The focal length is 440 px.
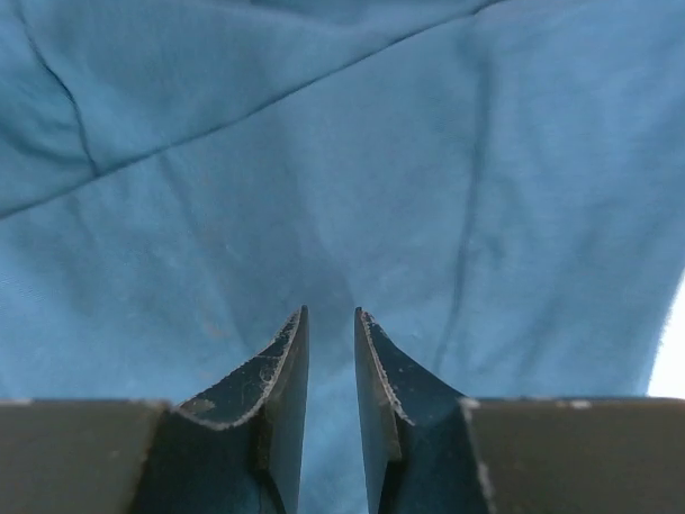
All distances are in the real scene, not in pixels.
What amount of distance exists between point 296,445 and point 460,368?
3.99 inches

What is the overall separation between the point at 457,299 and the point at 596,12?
0.117 meters

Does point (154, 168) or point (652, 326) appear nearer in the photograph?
point (154, 168)

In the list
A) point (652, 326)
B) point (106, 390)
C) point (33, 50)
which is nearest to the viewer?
point (33, 50)

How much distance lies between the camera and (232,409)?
0.070 metres

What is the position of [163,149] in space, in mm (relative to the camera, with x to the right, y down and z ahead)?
(-62, -37, 150)

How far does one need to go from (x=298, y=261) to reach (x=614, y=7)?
14.8 cm

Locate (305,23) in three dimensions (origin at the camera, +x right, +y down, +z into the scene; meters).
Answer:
(-0.013, -0.079, 0.148)

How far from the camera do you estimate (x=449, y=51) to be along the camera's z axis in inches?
6.13

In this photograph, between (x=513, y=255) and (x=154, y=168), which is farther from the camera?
(x=513, y=255)

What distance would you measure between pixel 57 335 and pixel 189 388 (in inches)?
2.02

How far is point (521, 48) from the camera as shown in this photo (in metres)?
0.159

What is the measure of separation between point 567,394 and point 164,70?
8.14 inches

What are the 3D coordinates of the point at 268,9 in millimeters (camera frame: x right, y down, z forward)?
(-25, -83, 146)

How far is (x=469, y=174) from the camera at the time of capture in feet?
0.545

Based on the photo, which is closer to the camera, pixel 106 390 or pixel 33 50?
pixel 33 50

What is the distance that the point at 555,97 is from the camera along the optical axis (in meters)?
0.164

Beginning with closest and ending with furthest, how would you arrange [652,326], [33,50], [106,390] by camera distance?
[33,50]
[106,390]
[652,326]

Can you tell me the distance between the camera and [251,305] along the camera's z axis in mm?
166

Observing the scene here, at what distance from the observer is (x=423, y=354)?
179 mm

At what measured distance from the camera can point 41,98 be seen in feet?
0.466

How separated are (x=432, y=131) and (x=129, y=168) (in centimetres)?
10.8

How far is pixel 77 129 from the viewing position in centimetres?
14.5
